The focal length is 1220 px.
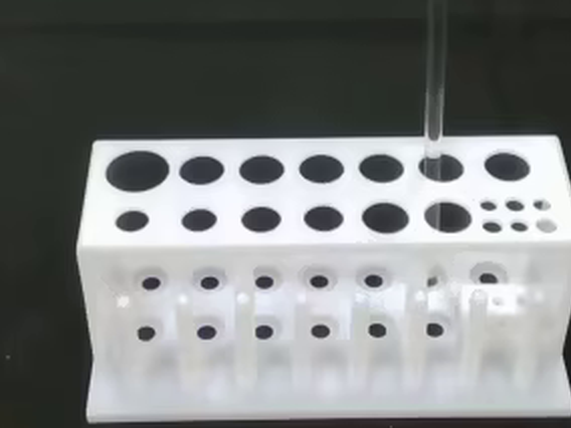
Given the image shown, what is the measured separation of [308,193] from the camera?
0.572 m

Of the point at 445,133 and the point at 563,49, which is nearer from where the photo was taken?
the point at 445,133

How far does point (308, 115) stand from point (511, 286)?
20.7 centimetres

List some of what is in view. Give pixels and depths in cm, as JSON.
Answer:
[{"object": "white test tube rack", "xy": [330, 276], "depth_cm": 57.8}]

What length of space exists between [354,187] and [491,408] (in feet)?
0.408

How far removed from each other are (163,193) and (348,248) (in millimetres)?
91

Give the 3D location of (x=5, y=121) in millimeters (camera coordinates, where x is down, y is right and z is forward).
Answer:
(-56, -169, 739)

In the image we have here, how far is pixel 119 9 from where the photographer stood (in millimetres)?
815

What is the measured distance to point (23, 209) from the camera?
2.258 feet

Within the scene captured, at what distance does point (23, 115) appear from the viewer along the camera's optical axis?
74.3 centimetres

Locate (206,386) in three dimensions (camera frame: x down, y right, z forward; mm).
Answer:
(82, -38, 596)

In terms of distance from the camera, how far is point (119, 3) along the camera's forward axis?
32.31 inches

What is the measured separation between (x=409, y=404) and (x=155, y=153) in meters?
0.170

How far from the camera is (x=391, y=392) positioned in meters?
0.595

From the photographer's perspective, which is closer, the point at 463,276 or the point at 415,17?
the point at 463,276

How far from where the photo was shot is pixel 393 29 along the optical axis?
2.616 feet

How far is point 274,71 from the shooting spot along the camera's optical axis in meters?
0.769

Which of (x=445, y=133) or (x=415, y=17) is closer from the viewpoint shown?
(x=445, y=133)
